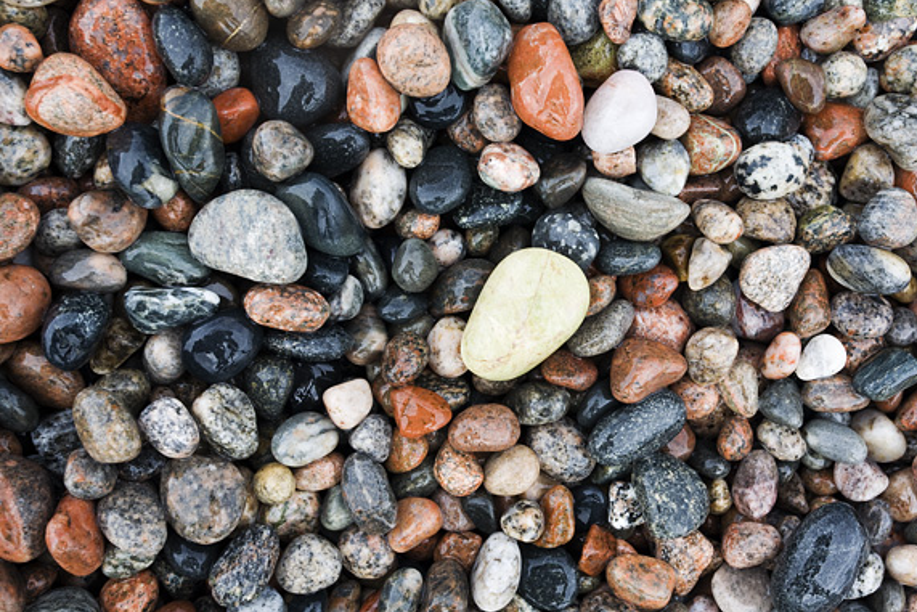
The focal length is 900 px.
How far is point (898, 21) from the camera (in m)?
0.38
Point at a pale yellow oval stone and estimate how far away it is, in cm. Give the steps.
Pixel: (524, 314)
Edge pixels: (472, 373), (570, 261)
Apparent size = sqrt((570 - 472)^2 + (373 - 261)^2) = 149 px
Actual size: about 5.8 cm
Depth = focal length * actual size / apparent size = 900 * 5.8 / 149 = 35.0 cm
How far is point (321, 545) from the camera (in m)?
0.36
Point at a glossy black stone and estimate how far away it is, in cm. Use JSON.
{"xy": [819, 563], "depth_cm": 36.2}
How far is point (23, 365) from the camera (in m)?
0.34
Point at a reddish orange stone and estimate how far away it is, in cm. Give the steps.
Pixel: (545, 82)
Edge pixels: (529, 26), (562, 140)
Apparent size = sqrt((562 - 529)^2 + (140 - 26)^2) = 119 px
Actual size: about 4.6 cm
Depth = focal length * actual size / apparent size = 900 * 4.6 / 119 = 34.8 cm
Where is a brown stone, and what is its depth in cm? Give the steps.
Pixel: (73, 98)
Edge pixels: (32, 79), (122, 122)
Apparent size = sqrt((122 - 32)^2 + (122 - 79)^2) = 100 px
Actual size: about 3.5 cm
Depth = focal length * actual size / apparent size = 900 * 3.5 / 100 = 31.5 cm
